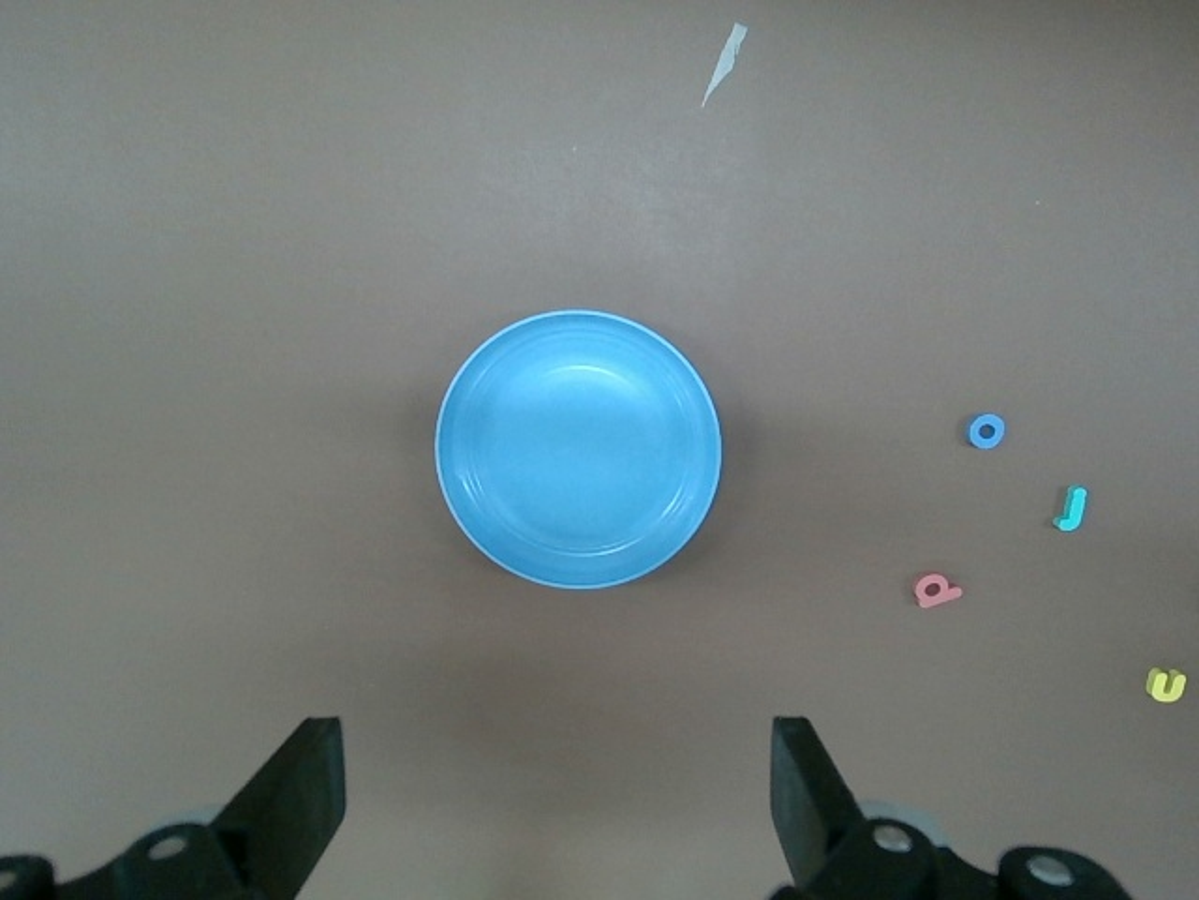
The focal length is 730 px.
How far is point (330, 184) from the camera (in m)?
0.49
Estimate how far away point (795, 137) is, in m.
0.48
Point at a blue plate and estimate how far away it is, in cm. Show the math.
Pixel: (576, 422)
Edge pixels: (478, 349), (677, 548)
Span in pixels = √((677 − 478)² + (548 − 349)²) = 281 px
Actual span ≈ 19.6 cm
Depth = focal length × actual span ÷ span in pixels = 730 × 19.6 ÷ 281 = 50.9 cm
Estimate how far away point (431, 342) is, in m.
0.51
